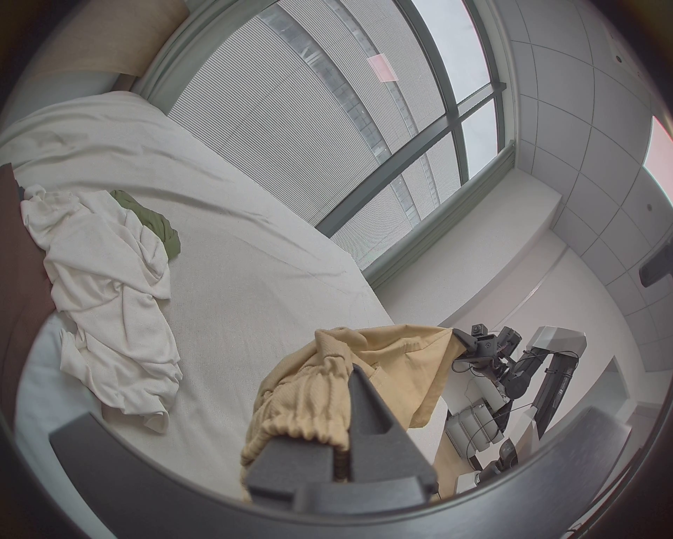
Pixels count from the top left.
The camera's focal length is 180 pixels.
camera-to-pixel (345,252) distance: 1.602 metres
deeper object, pixel (372,133) vs pixel (352,241): pixel (352,241)
distance pixel (232,393) to pixel (246,121): 1.220 metres
lens-to-pixel (196,219) distance: 0.350 metres
